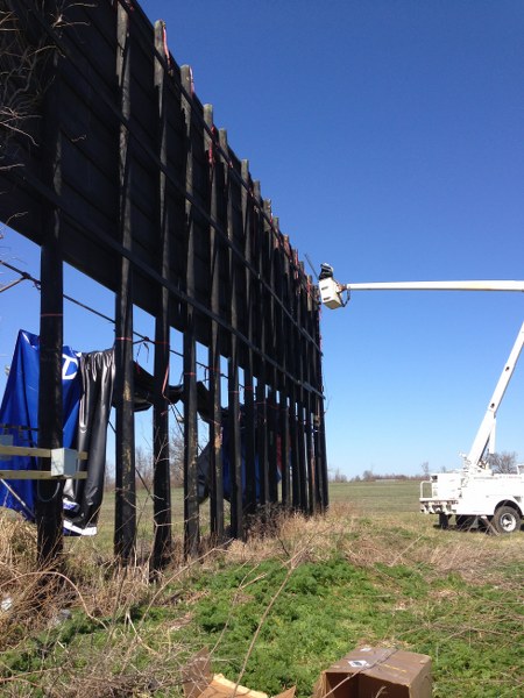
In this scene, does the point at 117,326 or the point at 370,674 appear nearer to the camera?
the point at 370,674

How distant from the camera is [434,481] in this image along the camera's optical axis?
19.5 m

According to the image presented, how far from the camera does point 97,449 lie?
6.99 meters

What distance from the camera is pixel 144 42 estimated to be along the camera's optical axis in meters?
8.54

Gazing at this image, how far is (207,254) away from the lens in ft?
35.5

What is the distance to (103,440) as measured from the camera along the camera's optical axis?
7.03 metres

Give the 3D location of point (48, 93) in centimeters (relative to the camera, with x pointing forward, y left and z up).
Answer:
(602, 197, 236)

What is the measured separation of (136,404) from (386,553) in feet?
13.9

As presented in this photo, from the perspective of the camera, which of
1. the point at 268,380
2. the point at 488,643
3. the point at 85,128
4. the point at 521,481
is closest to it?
the point at 488,643

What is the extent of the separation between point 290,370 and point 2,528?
1156 centimetres

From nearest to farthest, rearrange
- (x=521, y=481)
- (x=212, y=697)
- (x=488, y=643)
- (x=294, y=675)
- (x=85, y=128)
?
(x=212, y=697), (x=294, y=675), (x=488, y=643), (x=85, y=128), (x=521, y=481)

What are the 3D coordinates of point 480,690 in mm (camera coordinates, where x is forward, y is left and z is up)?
(4527, -1514, -2370)

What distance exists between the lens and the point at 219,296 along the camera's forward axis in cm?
1116

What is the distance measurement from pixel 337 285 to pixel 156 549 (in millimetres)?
11525

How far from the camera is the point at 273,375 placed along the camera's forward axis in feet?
48.5

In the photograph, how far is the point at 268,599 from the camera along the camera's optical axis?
6535 millimetres

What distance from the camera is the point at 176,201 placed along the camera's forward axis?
31.7 feet

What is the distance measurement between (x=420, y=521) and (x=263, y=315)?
1012cm

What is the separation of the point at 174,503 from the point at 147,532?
3214 mm

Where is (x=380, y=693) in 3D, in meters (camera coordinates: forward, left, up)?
(3.80, -0.69, -2.01)

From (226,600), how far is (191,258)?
5.09 m

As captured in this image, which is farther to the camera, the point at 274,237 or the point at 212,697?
the point at 274,237

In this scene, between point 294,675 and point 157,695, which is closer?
point 157,695
